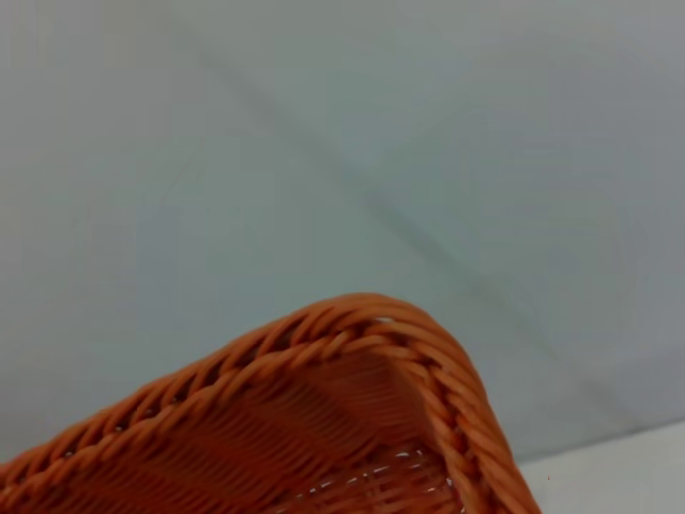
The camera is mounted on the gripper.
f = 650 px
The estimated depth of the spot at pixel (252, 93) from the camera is 40 cm.
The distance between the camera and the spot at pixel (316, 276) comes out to 50 cm.
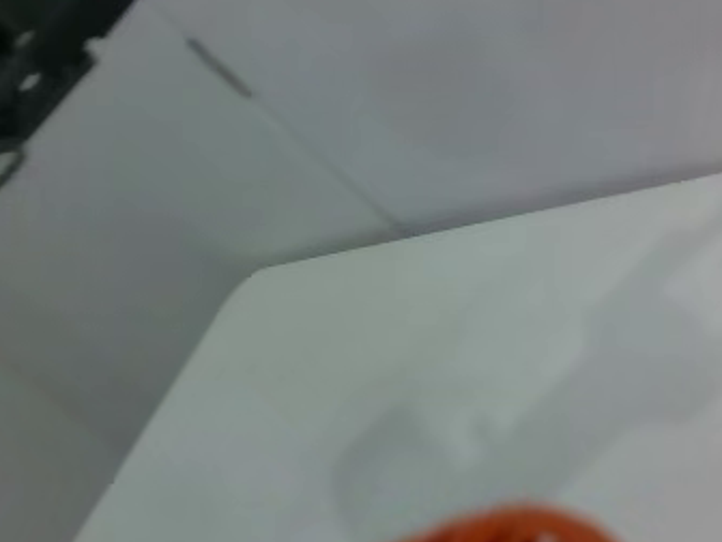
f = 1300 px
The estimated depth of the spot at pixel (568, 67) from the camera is 54 cm.
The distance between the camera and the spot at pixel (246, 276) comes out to 86 cm.
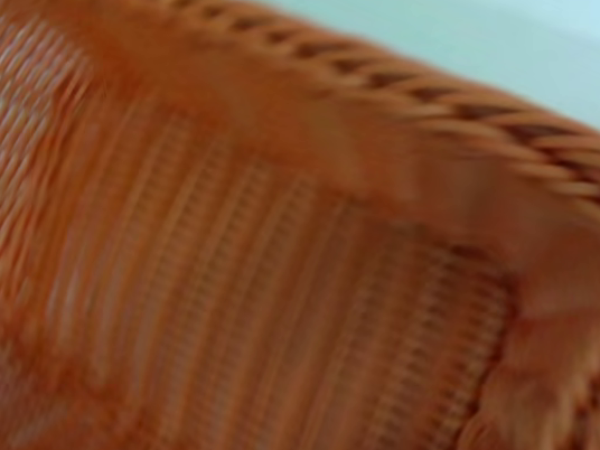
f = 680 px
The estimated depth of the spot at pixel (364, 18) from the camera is 29 cm.
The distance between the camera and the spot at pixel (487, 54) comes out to 25 cm.
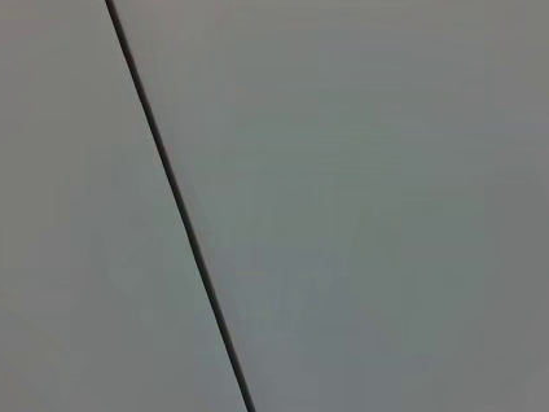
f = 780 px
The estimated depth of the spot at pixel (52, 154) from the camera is 33 cm.
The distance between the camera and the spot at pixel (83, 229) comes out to 33 cm.
